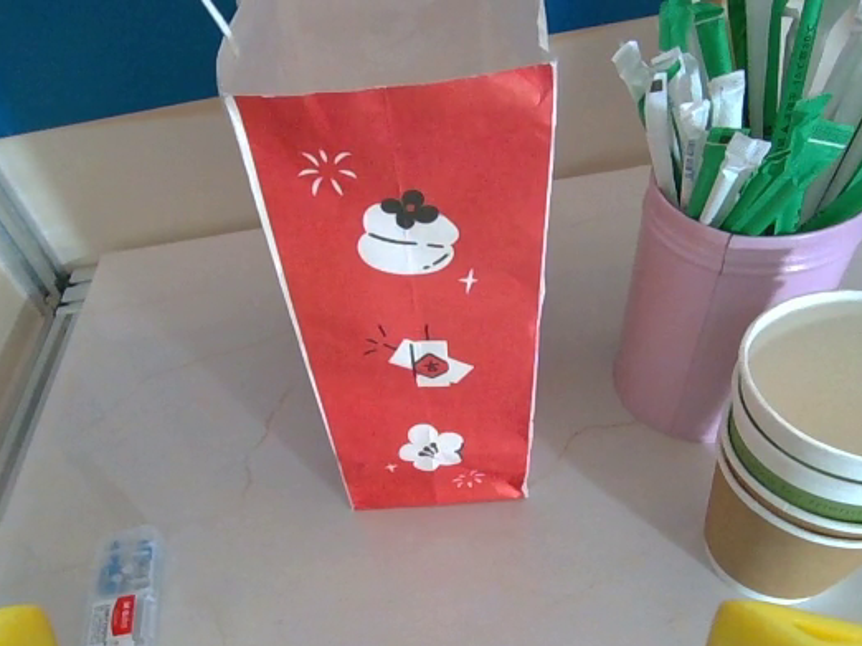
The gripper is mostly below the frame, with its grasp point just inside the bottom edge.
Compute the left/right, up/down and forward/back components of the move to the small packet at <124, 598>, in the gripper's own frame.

148 mm left / 201 mm down / 222 mm forward

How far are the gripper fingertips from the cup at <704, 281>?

294 mm

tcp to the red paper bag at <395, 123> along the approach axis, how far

168 mm

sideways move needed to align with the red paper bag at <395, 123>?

6 mm right

